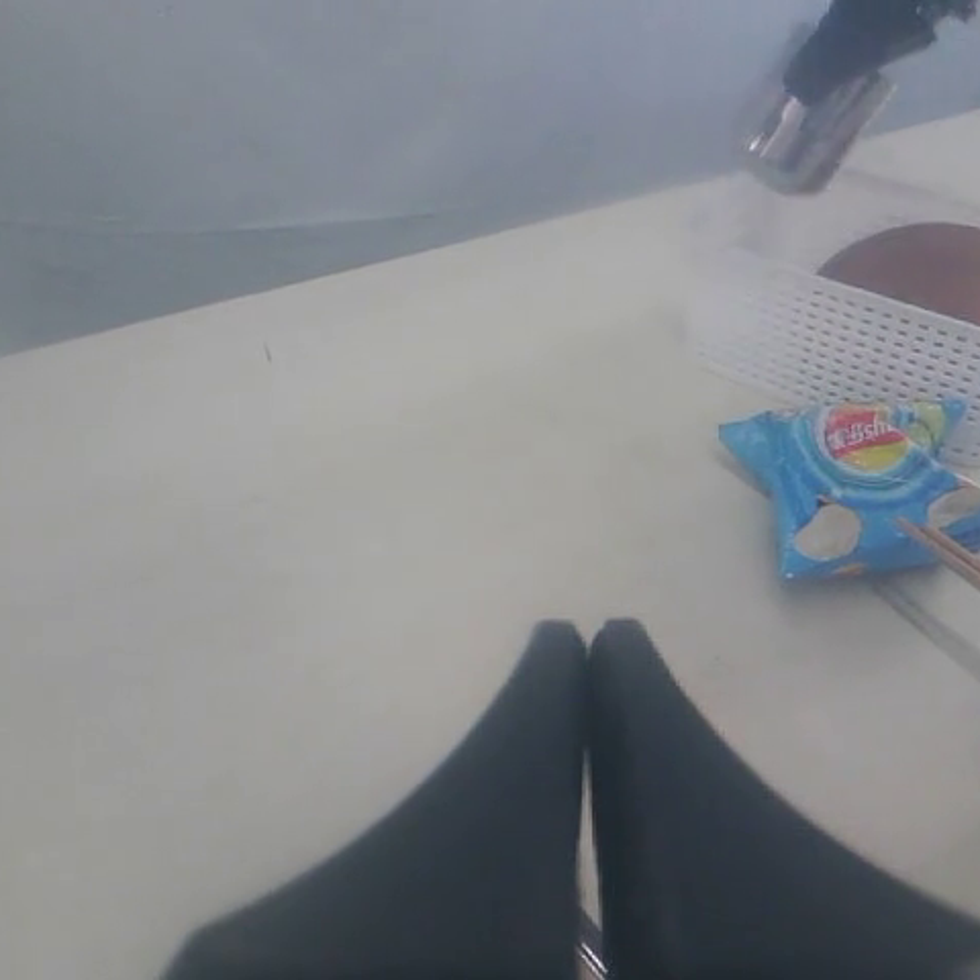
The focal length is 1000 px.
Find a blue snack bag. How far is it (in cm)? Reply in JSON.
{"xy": [850, 468], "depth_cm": 48.5}
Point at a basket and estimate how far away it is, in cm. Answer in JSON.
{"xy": [795, 335], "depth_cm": 57.4}
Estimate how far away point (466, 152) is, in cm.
89.9
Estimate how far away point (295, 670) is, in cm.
44.1
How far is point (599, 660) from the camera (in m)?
0.103
